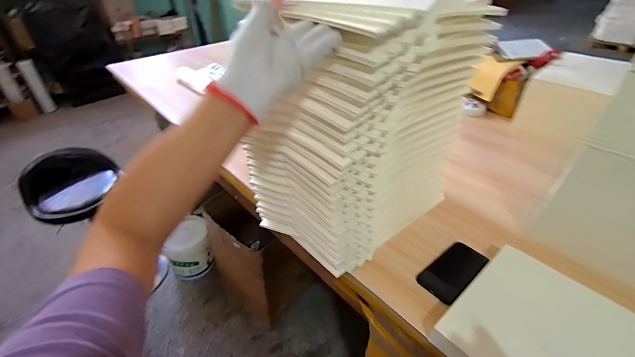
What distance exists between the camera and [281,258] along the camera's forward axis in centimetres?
124.1

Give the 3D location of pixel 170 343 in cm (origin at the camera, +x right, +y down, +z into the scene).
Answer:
(-60.0, 67.3, 125.2)

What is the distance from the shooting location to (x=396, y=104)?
0.467 metres

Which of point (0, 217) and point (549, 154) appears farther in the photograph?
point (0, 217)

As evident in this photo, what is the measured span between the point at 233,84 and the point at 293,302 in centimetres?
124.0

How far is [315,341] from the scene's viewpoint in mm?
1274

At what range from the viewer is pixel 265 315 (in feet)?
4.398

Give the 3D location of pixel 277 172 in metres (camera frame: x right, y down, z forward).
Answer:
(-0.077, -0.011, 0.604)

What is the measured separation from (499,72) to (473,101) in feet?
0.381

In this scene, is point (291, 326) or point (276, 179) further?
point (291, 326)

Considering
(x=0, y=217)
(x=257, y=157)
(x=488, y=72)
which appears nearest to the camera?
(x=257, y=157)

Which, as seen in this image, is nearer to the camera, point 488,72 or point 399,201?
point 399,201

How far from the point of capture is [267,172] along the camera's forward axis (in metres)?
0.616

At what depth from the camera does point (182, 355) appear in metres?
1.218

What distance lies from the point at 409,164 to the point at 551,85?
0.611 m

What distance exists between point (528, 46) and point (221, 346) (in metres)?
1.580

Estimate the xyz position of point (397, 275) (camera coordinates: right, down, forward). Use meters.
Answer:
(0.156, 0.188, 0.614)

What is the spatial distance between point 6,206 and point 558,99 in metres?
2.746

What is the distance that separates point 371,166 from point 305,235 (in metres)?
0.221

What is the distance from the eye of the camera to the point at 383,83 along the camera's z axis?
392 millimetres

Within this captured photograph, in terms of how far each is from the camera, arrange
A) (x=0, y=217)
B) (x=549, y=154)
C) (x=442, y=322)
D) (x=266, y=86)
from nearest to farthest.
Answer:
1. (x=266, y=86)
2. (x=442, y=322)
3. (x=549, y=154)
4. (x=0, y=217)

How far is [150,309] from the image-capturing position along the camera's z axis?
131.7 centimetres

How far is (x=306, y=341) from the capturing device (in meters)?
1.284
